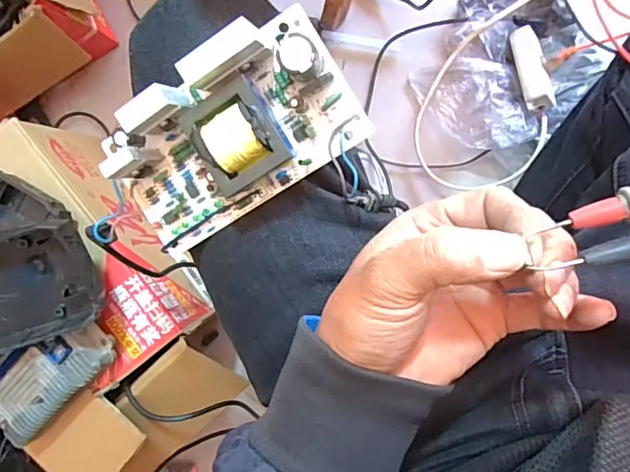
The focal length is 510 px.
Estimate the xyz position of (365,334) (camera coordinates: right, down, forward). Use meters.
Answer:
(0.023, 0.045, 0.235)

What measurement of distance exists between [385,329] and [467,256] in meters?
0.051

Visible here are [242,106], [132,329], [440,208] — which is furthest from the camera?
[132,329]

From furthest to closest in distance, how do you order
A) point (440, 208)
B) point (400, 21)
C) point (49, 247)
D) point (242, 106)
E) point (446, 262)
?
point (400, 21) → point (49, 247) → point (242, 106) → point (440, 208) → point (446, 262)

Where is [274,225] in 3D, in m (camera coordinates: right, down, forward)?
(-0.027, -0.007, 0.333)

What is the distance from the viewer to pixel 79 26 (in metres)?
0.733

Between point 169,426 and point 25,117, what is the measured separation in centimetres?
56.4

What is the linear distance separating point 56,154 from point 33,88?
8.61 inches

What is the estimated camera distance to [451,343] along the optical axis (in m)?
0.267

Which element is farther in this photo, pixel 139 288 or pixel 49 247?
pixel 139 288

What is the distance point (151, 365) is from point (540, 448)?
40.9cm

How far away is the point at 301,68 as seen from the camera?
0.897 feet

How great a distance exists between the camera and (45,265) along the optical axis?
0.497 metres

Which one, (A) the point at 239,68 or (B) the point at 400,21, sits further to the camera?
(B) the point at 400,21

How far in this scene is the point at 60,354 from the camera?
51.7 centimetres

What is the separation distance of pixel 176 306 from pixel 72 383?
0.435 ft

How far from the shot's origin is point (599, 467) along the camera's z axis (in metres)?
0.275

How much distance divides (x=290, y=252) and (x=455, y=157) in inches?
19.93

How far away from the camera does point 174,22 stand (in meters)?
0.324

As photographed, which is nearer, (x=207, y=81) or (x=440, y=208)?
(x=440, y=208)

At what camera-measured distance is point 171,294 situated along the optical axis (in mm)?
598

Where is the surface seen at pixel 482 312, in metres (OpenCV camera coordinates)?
(0.089, 0.041, 0.274)

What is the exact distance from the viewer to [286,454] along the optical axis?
0.262 m
